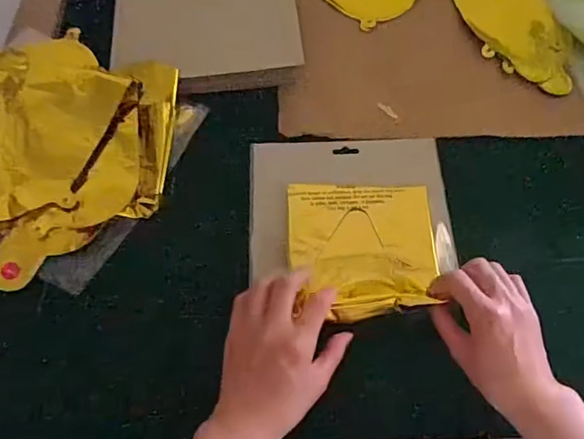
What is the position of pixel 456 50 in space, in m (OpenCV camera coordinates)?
(0.196, -0.201, 0.577)

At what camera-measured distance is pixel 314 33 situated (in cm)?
60.0

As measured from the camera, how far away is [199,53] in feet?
1.803

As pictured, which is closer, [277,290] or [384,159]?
[277,290]

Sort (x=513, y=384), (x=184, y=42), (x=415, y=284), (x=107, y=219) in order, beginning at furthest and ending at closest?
(x=184, y=42) → (x=107, y=219) → (x=415, y=284) → (x=513, y=384)

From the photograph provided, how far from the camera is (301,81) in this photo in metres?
0.571

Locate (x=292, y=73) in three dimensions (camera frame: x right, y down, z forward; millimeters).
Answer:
(2, -167, 572)

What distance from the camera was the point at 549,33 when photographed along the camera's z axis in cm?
59.0

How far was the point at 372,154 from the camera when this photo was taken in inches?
20.83

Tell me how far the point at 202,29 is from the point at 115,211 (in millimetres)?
214

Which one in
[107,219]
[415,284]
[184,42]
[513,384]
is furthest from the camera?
[184,42]

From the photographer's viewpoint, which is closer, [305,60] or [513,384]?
[513,384]

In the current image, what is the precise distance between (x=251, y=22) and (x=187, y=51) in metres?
0.077

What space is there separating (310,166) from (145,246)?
0.182m

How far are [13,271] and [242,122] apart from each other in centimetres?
25.8

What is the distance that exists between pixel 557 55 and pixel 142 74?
1.576ft

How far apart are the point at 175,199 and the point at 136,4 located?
20.9cm

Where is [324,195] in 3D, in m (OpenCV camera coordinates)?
(0.034, -0.024, 0.501)

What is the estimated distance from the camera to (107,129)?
0.521 metres

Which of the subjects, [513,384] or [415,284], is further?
[415,284]

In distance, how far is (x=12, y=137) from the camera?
49.9cm

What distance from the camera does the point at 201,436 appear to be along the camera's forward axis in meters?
0.370

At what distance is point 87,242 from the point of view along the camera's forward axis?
1.591ft
